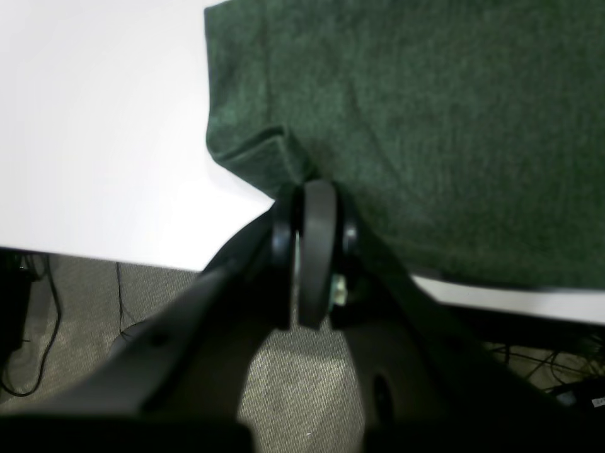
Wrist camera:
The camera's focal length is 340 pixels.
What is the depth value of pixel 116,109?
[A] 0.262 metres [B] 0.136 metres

[B]

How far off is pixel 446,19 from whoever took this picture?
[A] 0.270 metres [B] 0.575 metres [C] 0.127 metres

[C]

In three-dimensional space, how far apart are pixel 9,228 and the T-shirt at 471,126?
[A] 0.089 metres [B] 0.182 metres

[B]

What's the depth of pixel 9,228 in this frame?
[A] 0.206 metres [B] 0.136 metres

[B]

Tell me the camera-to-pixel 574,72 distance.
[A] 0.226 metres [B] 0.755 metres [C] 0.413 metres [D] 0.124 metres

[D]

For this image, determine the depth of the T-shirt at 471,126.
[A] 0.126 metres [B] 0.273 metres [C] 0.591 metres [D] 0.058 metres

[A]

